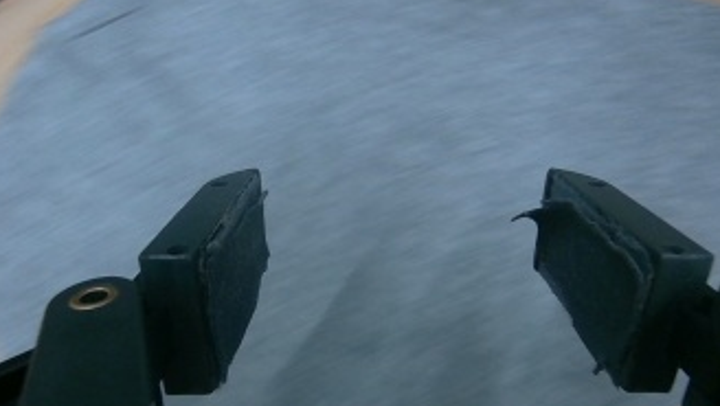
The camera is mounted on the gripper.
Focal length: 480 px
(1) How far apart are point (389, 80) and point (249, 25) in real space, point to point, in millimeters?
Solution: Around 62 mm
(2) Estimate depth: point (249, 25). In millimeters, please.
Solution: Around 186 mm
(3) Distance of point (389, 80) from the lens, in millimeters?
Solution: Around 169 mm
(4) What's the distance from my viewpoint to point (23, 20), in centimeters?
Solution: Around 19.5 cm
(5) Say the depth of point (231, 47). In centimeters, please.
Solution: Around 18.1 cm
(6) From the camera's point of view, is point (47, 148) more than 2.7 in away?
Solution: Yes
